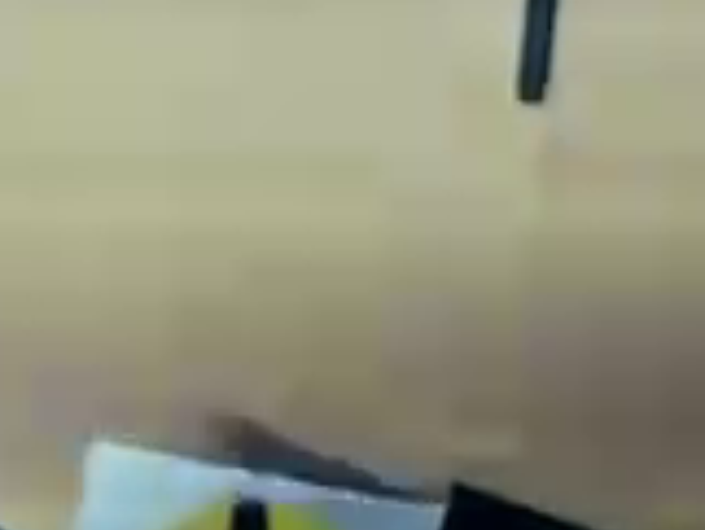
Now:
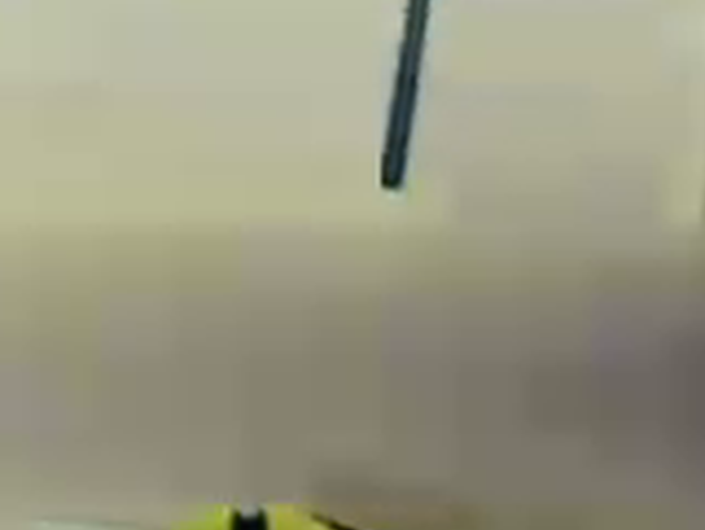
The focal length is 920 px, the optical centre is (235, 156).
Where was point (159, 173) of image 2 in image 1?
[241, 102]
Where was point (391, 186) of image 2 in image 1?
[531, 101]
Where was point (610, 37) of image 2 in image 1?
out of view
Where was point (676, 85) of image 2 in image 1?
out of view
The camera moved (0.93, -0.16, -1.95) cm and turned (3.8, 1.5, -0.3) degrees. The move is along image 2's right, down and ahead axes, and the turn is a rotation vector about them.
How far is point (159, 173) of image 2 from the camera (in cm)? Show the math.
Match in image 1: (241, 102)
Lens distortion: small
Without the rotation = (241, 102) rotated by (-3.8, -1.5, 0.3) degrees = (217, 163)
Disparity in x = 217 - 159 = 58 px
Pixels from centre = 217 - 235 = -18 px
Depth = (focal length * move right - pixels from centre * move ahead) / disparity = (920 * 0.93 - (-18) * (-1.95)) / 58 = (855.6 - 35.1) / 58 = 820.5 / 58 = 14.1 cm
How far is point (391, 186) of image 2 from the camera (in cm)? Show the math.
Match in image 1: (531, 101)
Lens distortion: too large to triangulate
Depth ~ 12.2 cm
